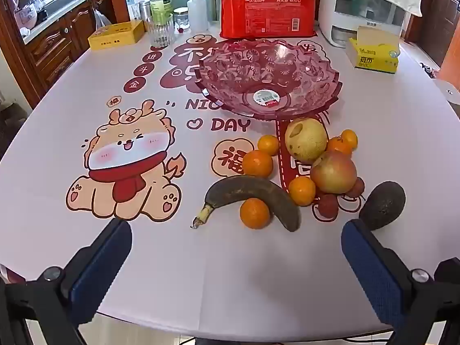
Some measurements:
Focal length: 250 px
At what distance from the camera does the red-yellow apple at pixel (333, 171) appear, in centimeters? 31.6 centimeters.
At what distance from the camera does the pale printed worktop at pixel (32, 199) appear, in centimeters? 34.9 centimeters.
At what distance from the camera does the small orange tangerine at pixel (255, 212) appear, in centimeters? 31.1 centimeters.
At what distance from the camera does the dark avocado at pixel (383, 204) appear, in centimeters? 29.3 centimeters.
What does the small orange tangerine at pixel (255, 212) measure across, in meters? Around 0.043 meters, I'd say.
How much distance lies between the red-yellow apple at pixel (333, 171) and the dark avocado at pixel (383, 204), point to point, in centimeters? Around 8.8 centimeters, point to point.
